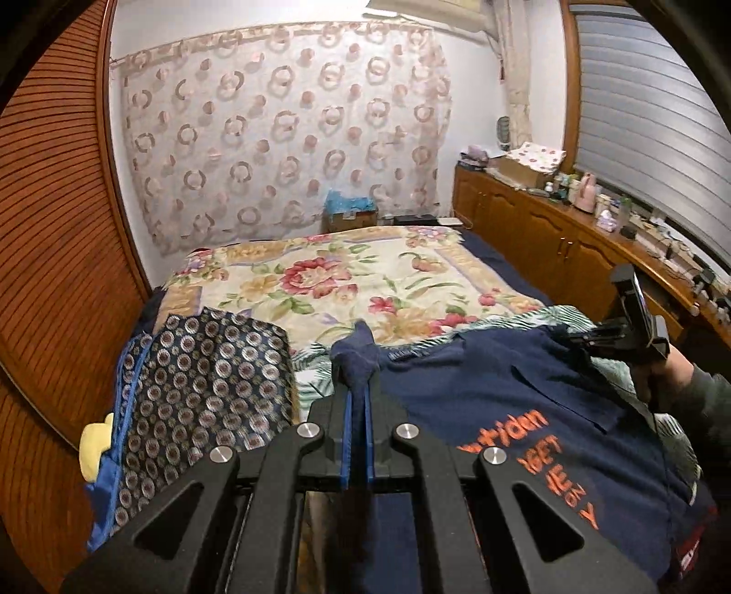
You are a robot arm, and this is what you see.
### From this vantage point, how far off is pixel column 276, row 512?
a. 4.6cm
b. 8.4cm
a

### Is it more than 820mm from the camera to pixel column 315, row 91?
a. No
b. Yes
b

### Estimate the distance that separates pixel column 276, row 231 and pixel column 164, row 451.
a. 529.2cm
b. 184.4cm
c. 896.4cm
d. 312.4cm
b

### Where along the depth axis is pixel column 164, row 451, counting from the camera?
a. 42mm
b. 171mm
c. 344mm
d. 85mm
b

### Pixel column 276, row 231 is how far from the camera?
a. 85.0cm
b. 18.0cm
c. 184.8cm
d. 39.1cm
c

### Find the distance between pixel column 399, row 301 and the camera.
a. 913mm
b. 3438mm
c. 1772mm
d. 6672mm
a

